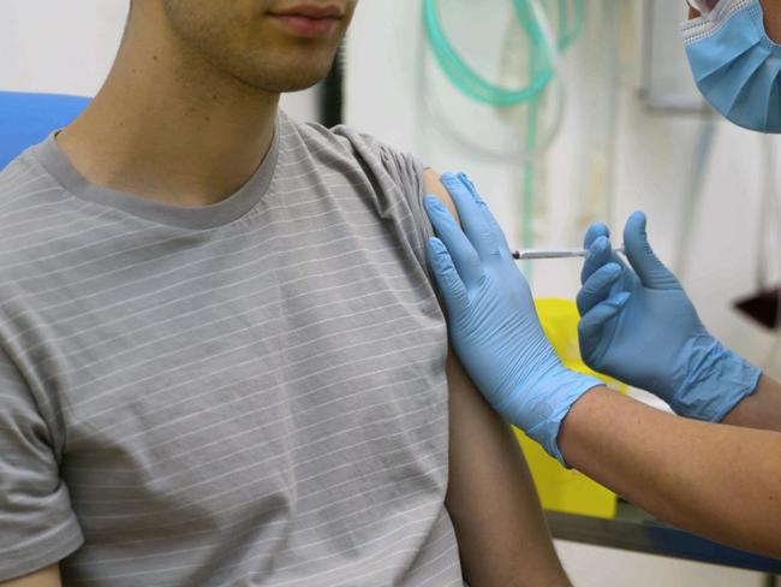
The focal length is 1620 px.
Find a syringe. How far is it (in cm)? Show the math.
Pixel: (555, 253)
Edge pixels: (513, 254), (622, 250)
Apparent span = √((622 - 513)² + (254 - 250)²) = 109 px
Actual span ≈ 7.7 cm
Distance from the camera = focal length × actual span / apparent span = 1620 × 7.7 / 109 = 114.4 cm
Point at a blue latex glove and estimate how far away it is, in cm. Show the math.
Pixel: (499, 320)
Edge pixels: (443, 176), (561, 462)
Apparent span = √((561 - 443)² + (462 - 176)²) = 309 px
Actual span ≈ 20.5 cm
Distance from the camera = focal length × actual span / apparent span = 1620 × 20.5 / 309 = 107.5 cm
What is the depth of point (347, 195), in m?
1.024
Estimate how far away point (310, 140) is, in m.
1.035
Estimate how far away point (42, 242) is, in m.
0.895
